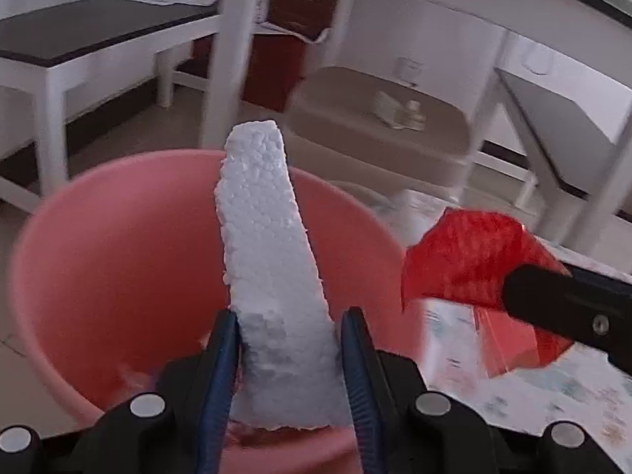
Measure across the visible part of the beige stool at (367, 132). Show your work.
True size ~ 25.4 cm
Edges: (288, 107), (471, 165)
Size in the image = sqrt((471 - 288)**2 + (165 - 107)**2) = 192 px
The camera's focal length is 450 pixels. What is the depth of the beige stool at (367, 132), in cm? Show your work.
Distance = focal length * true size / size in the image = 450 * 25.4 / 192 = 59.5 cm
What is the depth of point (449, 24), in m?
1.542
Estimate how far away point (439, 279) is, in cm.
13.4
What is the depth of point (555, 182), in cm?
64.4
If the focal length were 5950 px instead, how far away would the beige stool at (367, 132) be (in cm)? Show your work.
Distance = focal length * true size / size in the image = 5950 * 25.4 / 192 = 787.1 cm
